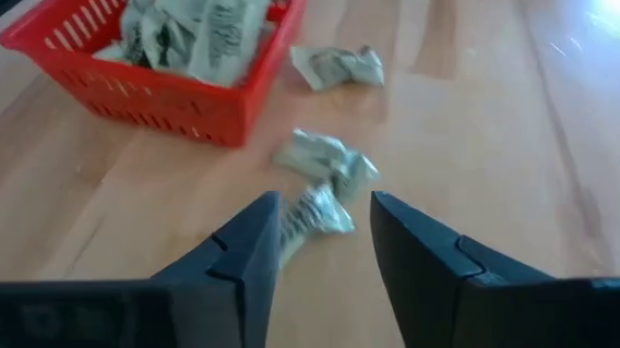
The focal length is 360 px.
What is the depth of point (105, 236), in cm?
15.7
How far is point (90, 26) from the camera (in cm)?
18.9
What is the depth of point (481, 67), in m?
0.24
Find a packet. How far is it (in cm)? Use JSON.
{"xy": [229, 26], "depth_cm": 16.5}
